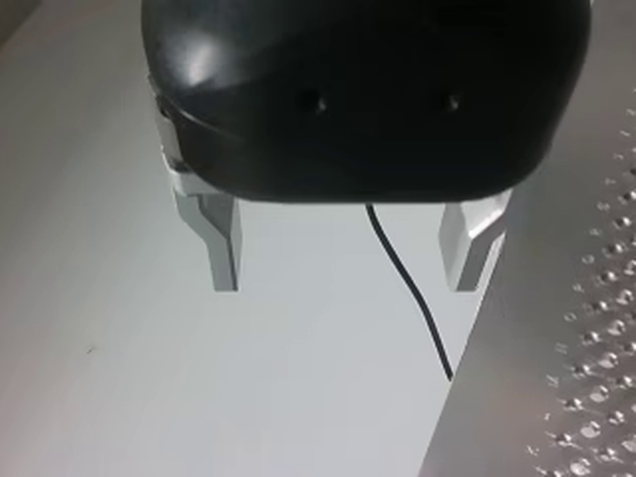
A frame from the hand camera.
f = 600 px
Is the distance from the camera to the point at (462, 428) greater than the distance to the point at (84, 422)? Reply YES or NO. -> NO
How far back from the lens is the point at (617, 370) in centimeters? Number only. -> 32.3
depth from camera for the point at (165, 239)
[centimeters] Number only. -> 144.1
